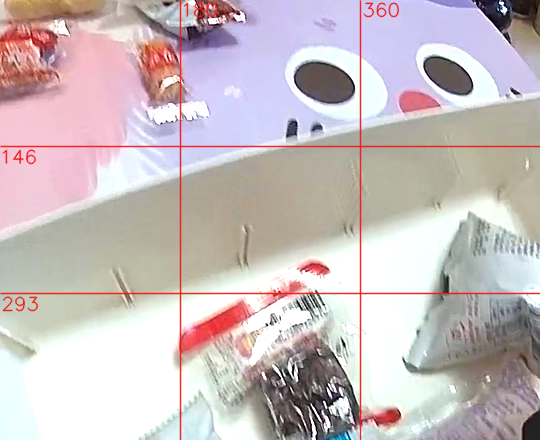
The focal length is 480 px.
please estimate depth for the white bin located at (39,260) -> 164 millimetres
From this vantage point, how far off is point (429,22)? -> 362 millimetres
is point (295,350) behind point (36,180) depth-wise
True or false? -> false
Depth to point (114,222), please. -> 169 millimetres
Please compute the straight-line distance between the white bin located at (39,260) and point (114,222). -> 32 millimetres
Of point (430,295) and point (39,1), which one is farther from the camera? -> point (39,1)
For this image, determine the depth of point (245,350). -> 218 millimetres
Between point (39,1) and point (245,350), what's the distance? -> 289 millimetres
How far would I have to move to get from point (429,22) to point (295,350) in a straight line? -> 296 millimetres
